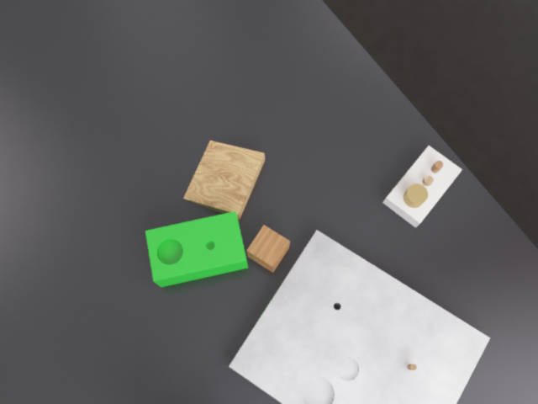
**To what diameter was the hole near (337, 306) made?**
about 0.8 cm

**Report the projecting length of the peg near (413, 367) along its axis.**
about 1.5 cm

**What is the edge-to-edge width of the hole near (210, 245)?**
about 1.0 cm

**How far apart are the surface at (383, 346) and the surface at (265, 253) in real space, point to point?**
about 16.0 cm

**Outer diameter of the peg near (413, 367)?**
about 0.6 cm

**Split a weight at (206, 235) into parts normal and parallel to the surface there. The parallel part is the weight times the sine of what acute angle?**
about 0 degrees

